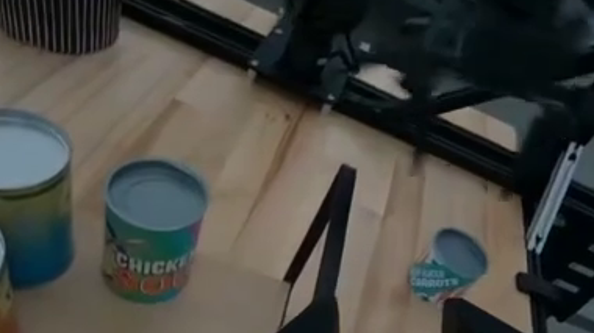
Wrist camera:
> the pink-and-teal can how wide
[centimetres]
about 5.8 cm
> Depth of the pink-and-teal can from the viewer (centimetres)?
about 30.2 cm
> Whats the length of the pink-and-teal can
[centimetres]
about 10.2 cm
